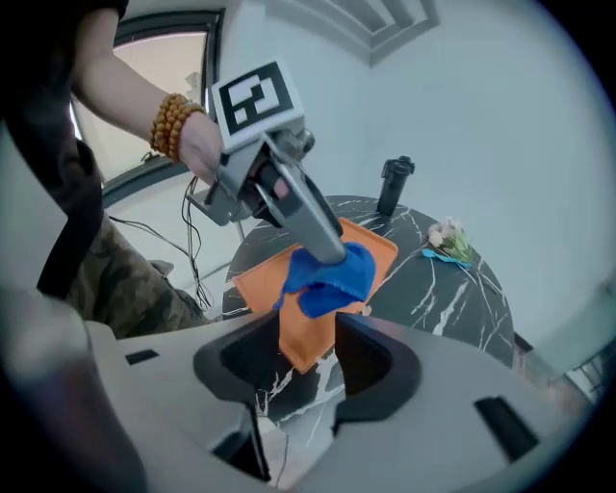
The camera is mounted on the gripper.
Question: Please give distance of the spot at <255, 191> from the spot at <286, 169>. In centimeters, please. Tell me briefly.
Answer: Best guess: 4.1cm.

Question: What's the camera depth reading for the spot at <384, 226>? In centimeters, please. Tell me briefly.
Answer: Close to 44.2cm.

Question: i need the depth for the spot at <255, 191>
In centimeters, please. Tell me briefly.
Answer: That's 13.1cm.

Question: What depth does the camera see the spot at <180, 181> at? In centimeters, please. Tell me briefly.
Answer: I'd say 62.2cm.

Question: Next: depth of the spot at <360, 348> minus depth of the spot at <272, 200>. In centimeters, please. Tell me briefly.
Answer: Looks like -5.0cm.

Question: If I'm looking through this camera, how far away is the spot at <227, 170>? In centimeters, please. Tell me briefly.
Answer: Close to 10.3cm.

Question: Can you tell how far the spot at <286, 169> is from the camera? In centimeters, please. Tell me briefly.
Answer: I'd estimate 10.8cm.

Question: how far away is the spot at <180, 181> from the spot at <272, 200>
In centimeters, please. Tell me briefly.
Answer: Somewhere around 90.3cm.

